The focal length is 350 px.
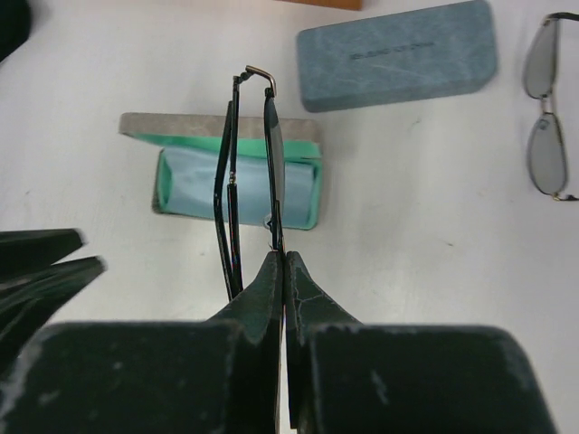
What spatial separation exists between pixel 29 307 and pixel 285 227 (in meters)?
0.210

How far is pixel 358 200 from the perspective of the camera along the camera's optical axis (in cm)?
32.2

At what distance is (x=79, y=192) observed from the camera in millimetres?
370

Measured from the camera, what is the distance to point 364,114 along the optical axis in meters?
0.325

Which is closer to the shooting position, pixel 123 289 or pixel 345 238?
pixel 345 238

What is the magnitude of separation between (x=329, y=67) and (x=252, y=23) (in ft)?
0.352

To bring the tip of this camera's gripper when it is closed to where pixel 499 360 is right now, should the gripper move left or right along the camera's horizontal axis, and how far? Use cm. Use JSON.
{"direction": "right", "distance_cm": 2.1}

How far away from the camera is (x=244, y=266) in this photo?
337mm

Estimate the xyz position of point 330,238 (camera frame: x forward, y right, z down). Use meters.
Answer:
(0.325, 0.038, 0.018)

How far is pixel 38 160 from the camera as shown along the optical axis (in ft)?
1.248

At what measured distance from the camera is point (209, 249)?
34.4cm

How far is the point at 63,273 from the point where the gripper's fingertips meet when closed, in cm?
9.7

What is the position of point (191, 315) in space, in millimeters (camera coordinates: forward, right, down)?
(344, -96, 95)

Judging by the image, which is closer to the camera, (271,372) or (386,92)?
(271,372)

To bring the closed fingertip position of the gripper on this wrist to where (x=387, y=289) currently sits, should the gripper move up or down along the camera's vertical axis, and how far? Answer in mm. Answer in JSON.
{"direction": "down", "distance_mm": 47}

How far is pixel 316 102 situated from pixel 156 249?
0.689ft

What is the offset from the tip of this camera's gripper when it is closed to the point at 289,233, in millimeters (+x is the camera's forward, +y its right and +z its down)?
(182, 2, -2)

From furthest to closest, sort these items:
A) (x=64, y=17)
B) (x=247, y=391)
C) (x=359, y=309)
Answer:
(x=64, y=17) > (x=359, y=309) > (x=247, y=391)

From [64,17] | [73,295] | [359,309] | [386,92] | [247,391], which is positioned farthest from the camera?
[64,17]

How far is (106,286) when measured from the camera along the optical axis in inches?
14.19

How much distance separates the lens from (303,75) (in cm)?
30.2

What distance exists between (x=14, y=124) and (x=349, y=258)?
391 millimetres

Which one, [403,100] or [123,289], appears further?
[123,289]

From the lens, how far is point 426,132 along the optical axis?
31.5 centimetres

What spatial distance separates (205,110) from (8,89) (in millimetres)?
237

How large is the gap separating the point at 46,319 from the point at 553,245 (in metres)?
0.360

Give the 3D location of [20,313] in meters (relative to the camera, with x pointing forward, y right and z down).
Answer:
(0.147, -0.113, 0.040)
